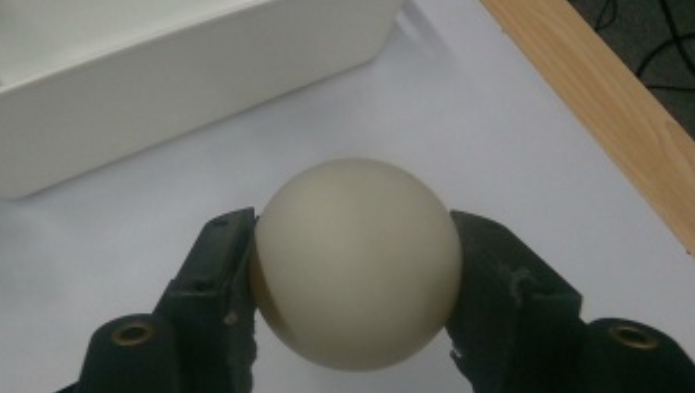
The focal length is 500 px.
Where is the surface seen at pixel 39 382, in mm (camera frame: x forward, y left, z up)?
(229, 154, -93)

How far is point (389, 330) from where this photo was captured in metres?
0.08

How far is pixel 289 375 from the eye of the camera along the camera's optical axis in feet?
0.85

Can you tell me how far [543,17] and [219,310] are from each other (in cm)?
44.6

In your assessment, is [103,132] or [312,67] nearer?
[103,132]

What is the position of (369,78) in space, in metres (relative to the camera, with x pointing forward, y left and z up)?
(0.350, -0.014, 0.081)

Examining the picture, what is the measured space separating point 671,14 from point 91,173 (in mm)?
1634

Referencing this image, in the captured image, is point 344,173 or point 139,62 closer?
point 344,173

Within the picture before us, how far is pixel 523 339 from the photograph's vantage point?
7.4 centimetres

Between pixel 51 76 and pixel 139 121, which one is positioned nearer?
pixel 51 76

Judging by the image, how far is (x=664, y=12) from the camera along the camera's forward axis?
1458 mm

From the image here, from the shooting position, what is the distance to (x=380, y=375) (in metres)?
0.27

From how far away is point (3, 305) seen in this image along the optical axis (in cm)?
24.0

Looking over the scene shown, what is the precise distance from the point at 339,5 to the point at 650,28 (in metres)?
1.45

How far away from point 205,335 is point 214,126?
0.830ft

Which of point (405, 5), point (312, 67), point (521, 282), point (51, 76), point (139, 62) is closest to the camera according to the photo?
point (521, 282)

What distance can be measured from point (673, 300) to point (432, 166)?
0.568ft

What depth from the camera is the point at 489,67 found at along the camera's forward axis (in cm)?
37.8

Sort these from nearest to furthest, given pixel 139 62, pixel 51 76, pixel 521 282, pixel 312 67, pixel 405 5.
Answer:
1. pixel 521 282
2. pixel 51 76
3. pixel 139 62
4. pixel 312 67
5. pixel 405 5

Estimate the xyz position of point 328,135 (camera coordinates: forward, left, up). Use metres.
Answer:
(0.324, 0.013, 0.040)

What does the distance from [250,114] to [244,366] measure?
0.25 metres

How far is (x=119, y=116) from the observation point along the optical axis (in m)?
0.24

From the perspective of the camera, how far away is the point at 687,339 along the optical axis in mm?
317
